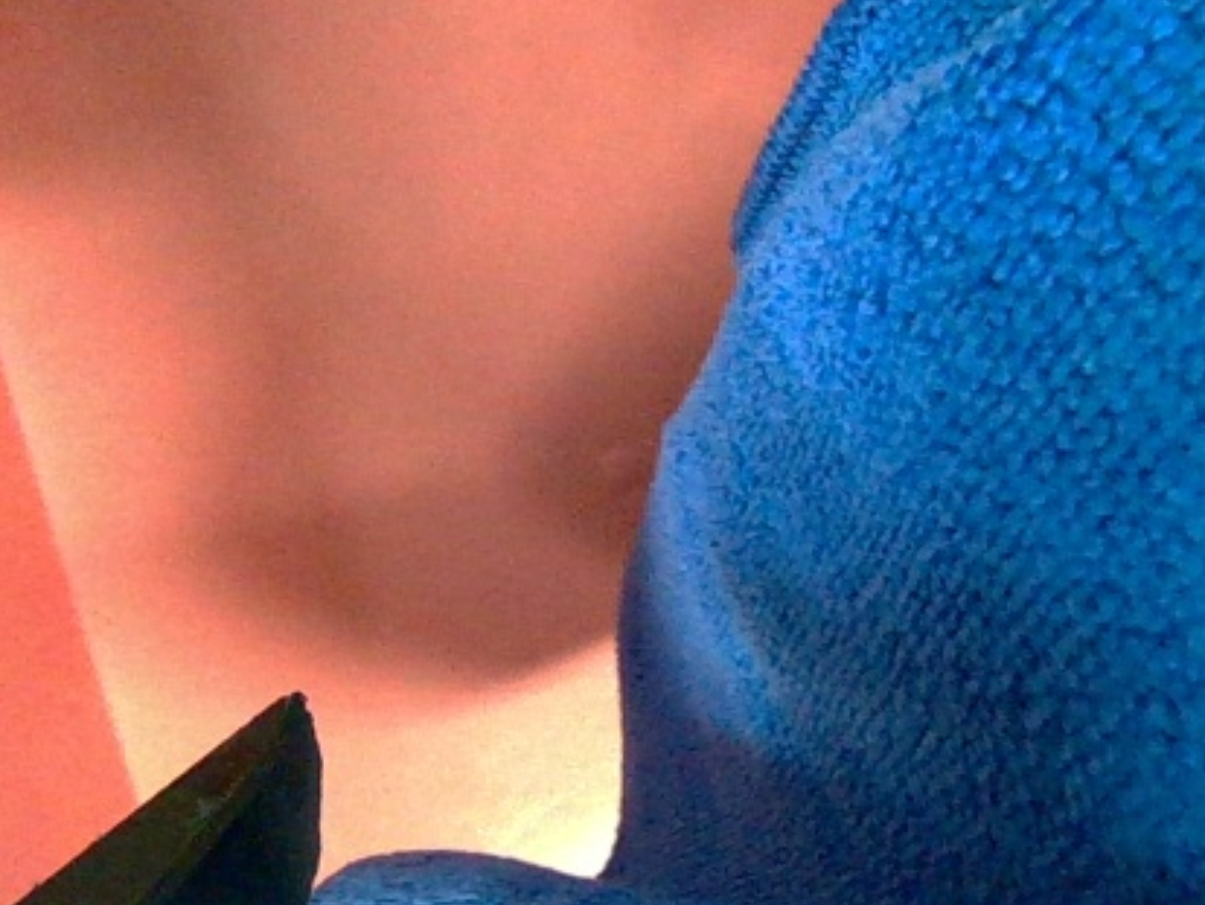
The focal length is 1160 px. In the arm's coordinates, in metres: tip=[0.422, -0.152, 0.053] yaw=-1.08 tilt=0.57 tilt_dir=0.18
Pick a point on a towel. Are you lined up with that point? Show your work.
Towel: at (1151, 475)
Where the gripper would land: (775, 721)
Gap right in the picture ≈ 0.009 m
Gap up in the picture ≈ 0.021 m
Picture right, in the arm's axes = (cos(yaw), sin(yaw)) = (cos(-1.08), sin(-1.08)) = (0.471, -0.882)
Picture up, in the arm's axes = (-sin(yaw), cos(yaw)) = (0.882, 0.471)
Move = gap right · picture right + gap up · picture up = 0.009 · (0.471, -0.882) + 0.021 · (0.882, 0.471) = (0.023, 0.002) m
New position = tip + move = (0.422, -0.152) + (0.023, 0.002) = (0.445, -0.150) m
Length of the move = √(0.023² + 0.002²) = 0.023 m
Lined up (within 0.02 m)? 0.023 ≥ 0.02, so no
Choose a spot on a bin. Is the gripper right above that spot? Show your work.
Bin: at (333, 184)
Where the gripper would land: (775, 721)
Gap right in the picture ≈ -0.052 m
Gap up in the picture ≈ 0.077 m
Picture right, in the arm's axes = (cos(yaw), sin(yaw)) = (cos(-1.08), sin(-1.08)) = (0.471, -0.882)
Picture up, in the arm's axes = (-sin(yaw), cos(yaw)) = (0.882, 0.471)
Move = gap right · picture right + gap up · picture up = -0.052 · (0.471, -0.882) + 0.077 · (0.882, 0.471) = (0.043, 0.082) m
New position = tip + move = (0.422, -0.152) + (0.043, 0.082) = (0.465, -0.070) m
Length of the move = √(0.043² + 0.082²) = 0.093 m
Lined up (within 0.02 m)? 0.093 ≥ 0.02, so no
